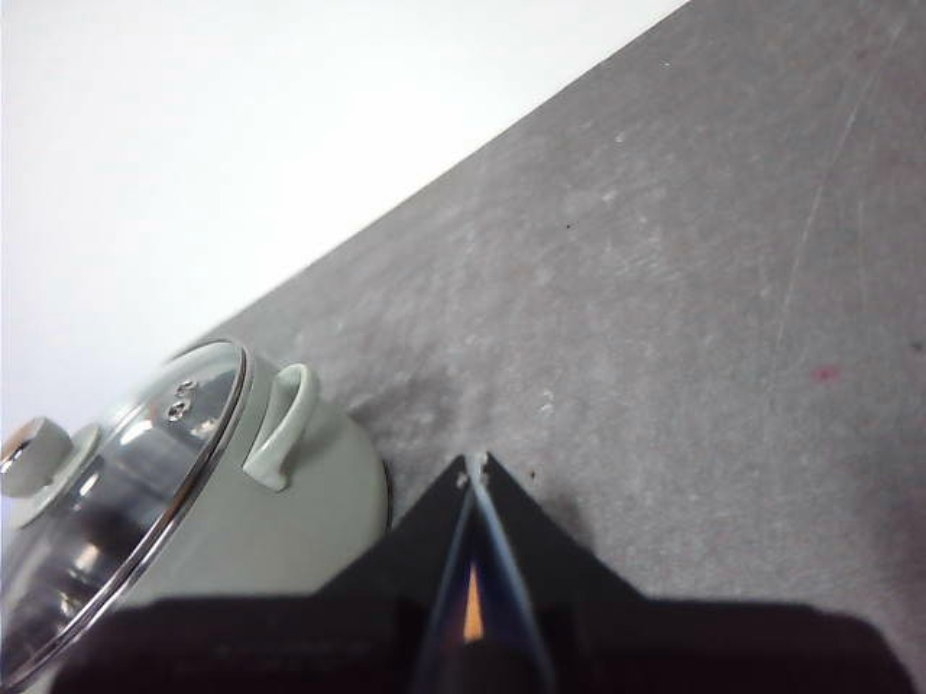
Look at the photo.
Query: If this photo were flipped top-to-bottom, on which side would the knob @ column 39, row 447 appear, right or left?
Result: left
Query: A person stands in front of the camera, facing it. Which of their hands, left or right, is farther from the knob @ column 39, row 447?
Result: left
